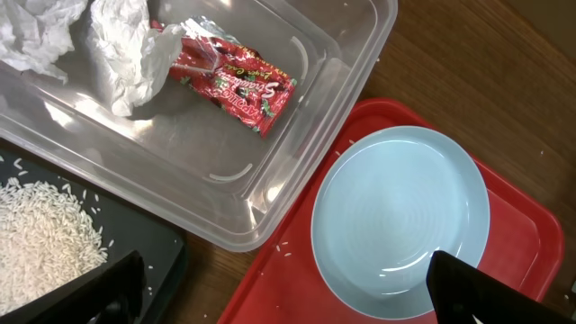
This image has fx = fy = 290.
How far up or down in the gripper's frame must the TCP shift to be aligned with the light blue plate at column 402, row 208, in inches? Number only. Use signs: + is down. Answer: +3.9
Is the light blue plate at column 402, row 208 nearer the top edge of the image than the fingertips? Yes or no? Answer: yes
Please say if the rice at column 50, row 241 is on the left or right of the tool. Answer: left
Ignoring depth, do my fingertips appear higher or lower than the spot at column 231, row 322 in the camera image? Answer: higher
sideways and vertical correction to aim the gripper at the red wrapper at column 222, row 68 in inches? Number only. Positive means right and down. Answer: [-2.1, -1.5]
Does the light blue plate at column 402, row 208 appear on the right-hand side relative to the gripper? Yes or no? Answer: yes
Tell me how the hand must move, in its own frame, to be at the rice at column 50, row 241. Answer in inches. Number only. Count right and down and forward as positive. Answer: [-7.7, +3.6, +4.5]
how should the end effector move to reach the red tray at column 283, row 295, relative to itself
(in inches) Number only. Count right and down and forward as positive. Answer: [-0.2, +6.4, +4.8]
